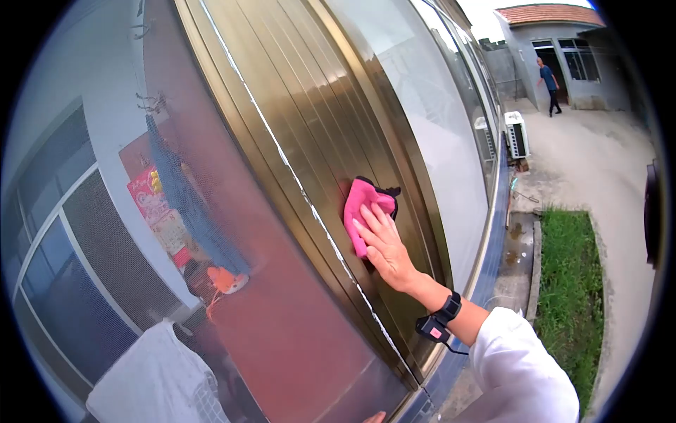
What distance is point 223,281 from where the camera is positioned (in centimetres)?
111.6

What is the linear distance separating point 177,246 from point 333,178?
1.338 m

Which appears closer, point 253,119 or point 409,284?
point 253,119

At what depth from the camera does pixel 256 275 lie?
116.6 centimetres

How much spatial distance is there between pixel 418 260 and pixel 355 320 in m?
0.258

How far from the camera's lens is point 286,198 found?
256 mm

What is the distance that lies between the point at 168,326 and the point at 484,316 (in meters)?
1.590

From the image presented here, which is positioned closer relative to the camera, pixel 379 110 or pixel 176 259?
pixel 379 110

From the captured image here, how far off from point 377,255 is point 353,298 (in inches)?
3.09

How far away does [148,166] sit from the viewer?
946mm

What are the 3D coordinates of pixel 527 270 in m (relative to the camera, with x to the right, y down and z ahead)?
(1.737, 0.504, 1.279)

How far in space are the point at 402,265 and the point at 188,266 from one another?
136.0 cm

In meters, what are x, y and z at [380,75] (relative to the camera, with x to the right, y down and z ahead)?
(0.099, -0.283, 0.371)

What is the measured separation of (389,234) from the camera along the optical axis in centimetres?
34.8

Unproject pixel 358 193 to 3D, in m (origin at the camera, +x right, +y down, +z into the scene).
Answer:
(0.041, -0.031, 0.328)

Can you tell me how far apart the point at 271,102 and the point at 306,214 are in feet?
0.534

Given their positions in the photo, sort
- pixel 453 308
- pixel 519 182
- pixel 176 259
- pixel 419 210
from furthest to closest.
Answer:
pixel 519 182, pixel 176 259, pixel 419 210, pixel 453 308

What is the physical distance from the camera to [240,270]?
33.37 inches

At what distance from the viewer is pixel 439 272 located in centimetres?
52.1

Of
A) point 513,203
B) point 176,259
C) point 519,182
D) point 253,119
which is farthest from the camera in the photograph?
point 519,182

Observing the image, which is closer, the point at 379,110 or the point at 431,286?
the point at 431,286

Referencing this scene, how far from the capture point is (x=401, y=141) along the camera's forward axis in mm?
408

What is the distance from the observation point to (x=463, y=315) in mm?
297
